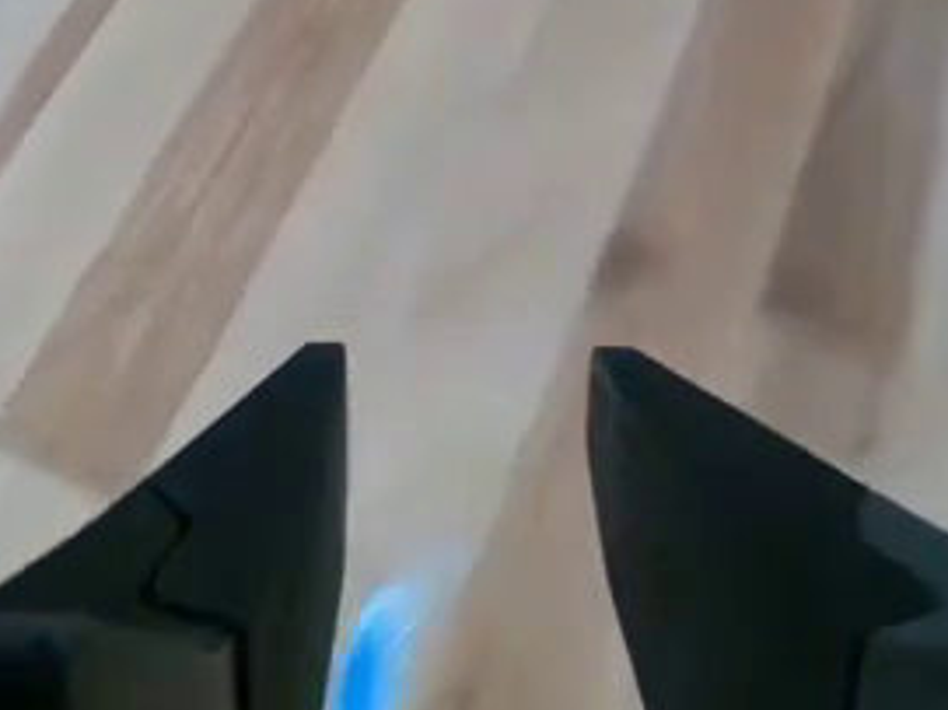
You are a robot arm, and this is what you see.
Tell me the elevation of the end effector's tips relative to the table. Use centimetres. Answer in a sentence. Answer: I'd estimate 18.4 centimeters.
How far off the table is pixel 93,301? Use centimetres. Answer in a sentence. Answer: It's 0.0 centimeters up.
